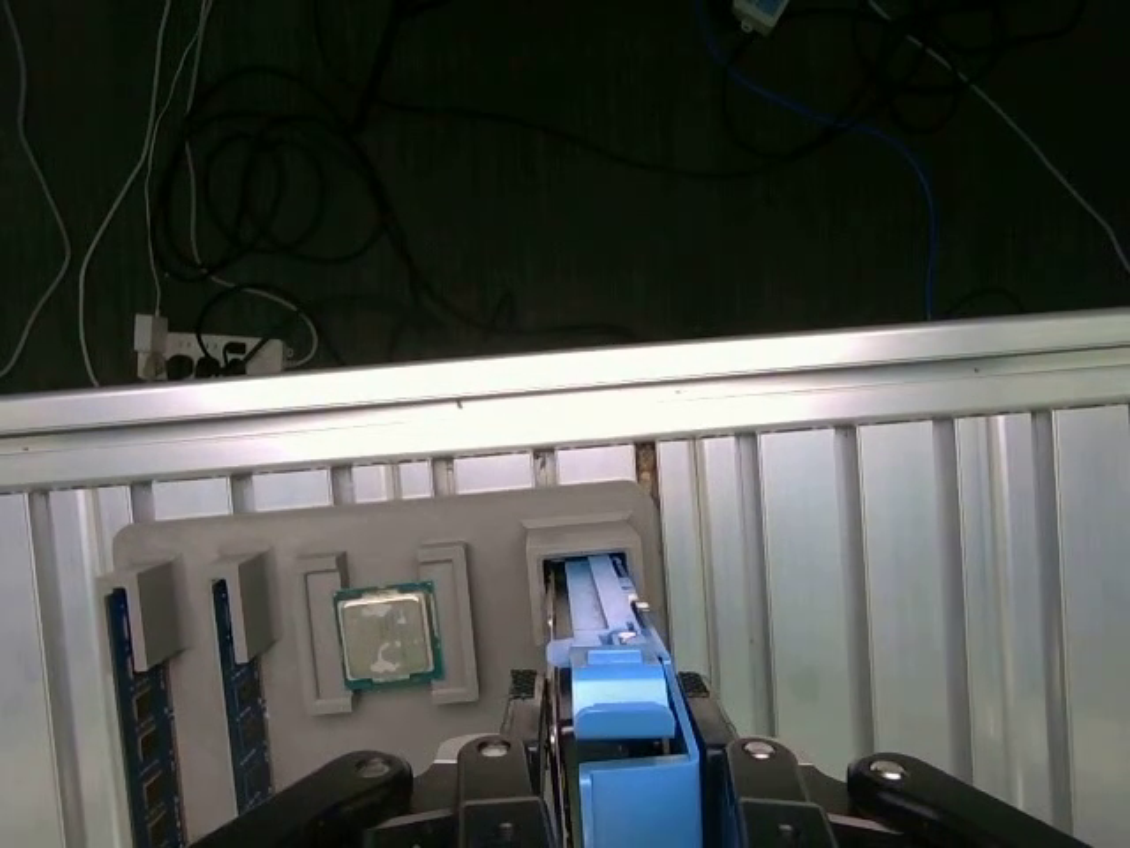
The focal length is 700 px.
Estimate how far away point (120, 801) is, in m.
0.277
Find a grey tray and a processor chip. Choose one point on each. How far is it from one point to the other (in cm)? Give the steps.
Grey tray: pixel (451, 532), depth ~ 26.7 cm
Processor chip: pixel (385, 633), depth ~ 25.6 cm
Offset across the image ~ 4.2 cm
Depth offset = 26.7 - 25.6 = 1.1 cm
Straight-line distance = sqrt(offset across the image**2 + depth offset**2) = sqrt(4.2**2 + 1.1**2) = 4.3 cm
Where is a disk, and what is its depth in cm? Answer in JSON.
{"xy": [613, 709], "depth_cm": 12.4}
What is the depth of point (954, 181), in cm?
110.1
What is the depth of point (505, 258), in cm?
108.8
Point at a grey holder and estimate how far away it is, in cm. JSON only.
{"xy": [590, 534], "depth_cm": 25.2}
